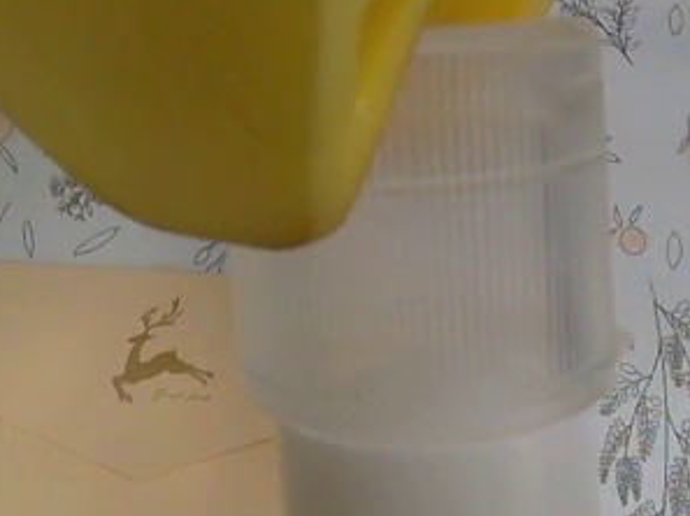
- the spot at pixel <526, 129> depth from viewpoint: 0.06 meters.
- distance camera to the spot at pixel <256, 454>: 0.23 meters.
- estimated depth of the spot at pixel <168, 317>: 0.25 meters.
- the spot at pixel <554, 486>-the spot at pixel <684, 129> closer to camera: The spot at pixel <554, 486>.
